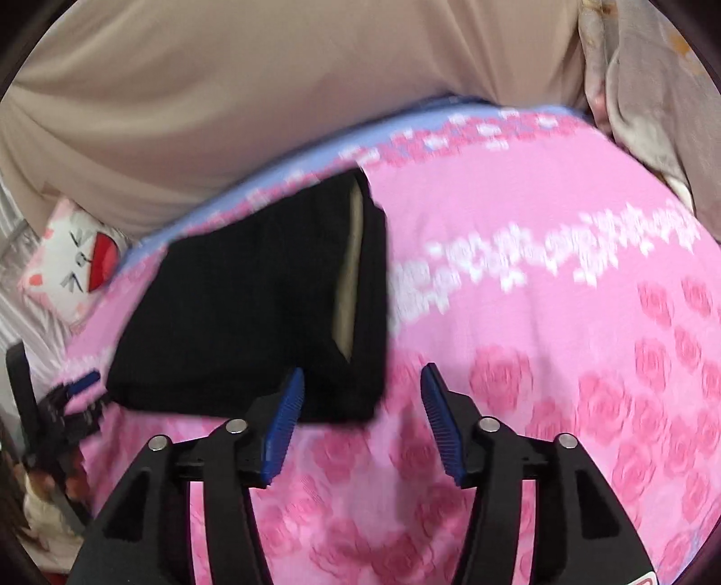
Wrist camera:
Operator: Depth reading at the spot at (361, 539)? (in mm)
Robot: 104 millimetres
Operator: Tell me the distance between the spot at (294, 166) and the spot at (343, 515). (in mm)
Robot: 481 millimetres
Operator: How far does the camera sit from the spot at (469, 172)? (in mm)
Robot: 265 millimetres
